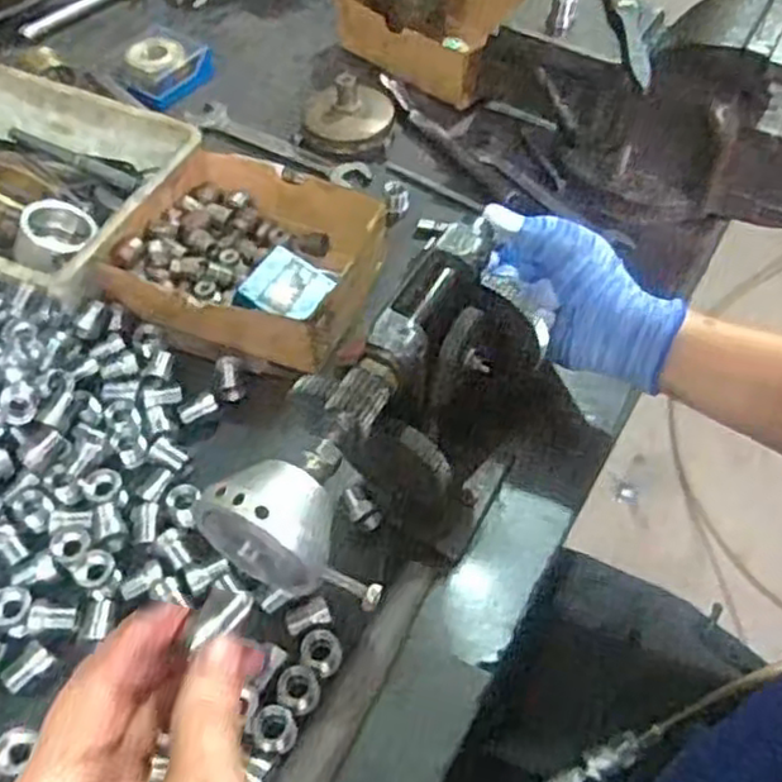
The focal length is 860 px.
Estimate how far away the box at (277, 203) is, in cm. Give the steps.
Endpoints: (97, 256), (365, 327)
Real span ≈ 19.7 cm
Span in the image = √((365 - 97)² + (327 - 256)²) = 277 px
Depth = focal length × real span / span in the image = 860 × 19.7 / 277 = 61.2 cm
